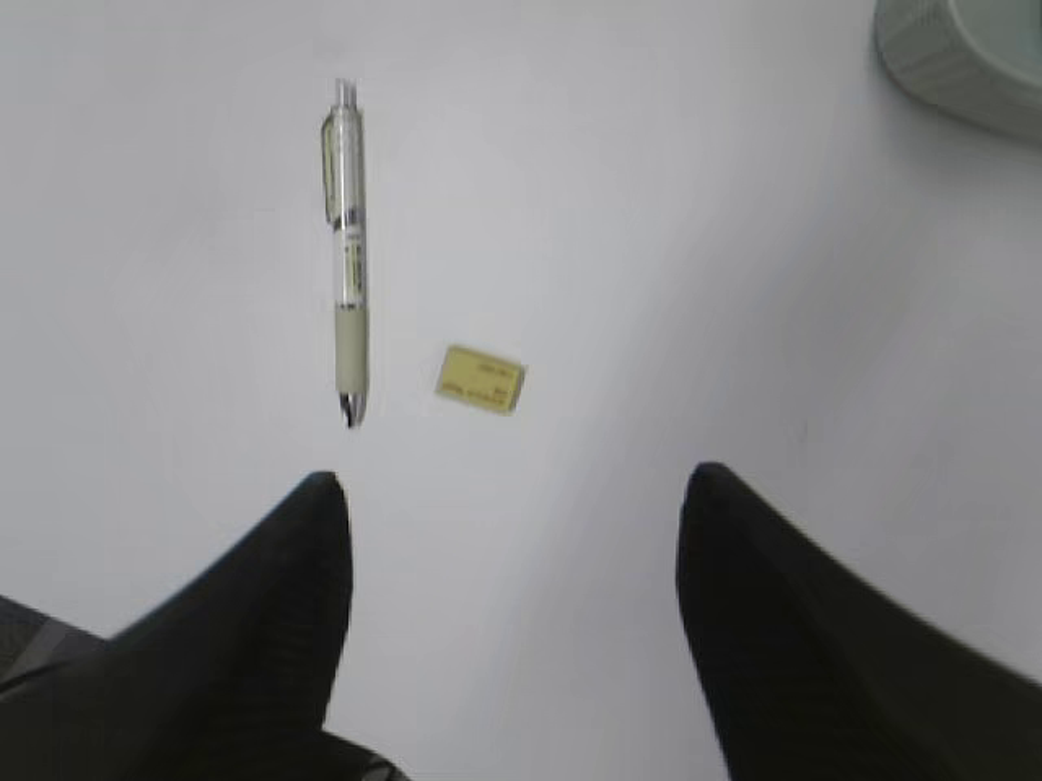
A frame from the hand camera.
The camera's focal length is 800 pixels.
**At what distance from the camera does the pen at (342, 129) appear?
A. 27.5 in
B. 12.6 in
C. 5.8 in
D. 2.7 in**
B. 12.6 in

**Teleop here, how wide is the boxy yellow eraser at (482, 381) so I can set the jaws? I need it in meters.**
0.020 m.

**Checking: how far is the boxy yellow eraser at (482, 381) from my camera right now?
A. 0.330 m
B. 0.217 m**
A. 0.330 m

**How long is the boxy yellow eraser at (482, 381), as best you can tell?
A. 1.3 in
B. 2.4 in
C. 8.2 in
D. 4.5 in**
A. 1.3 in

